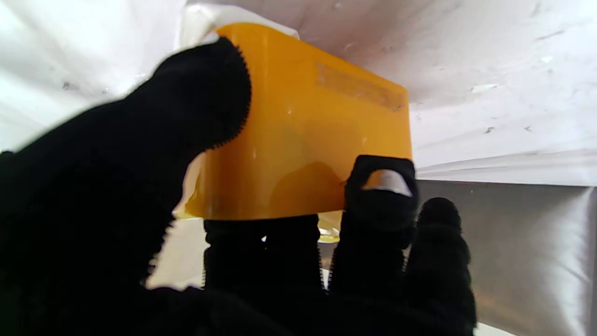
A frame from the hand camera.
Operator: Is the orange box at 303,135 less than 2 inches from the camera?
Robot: no
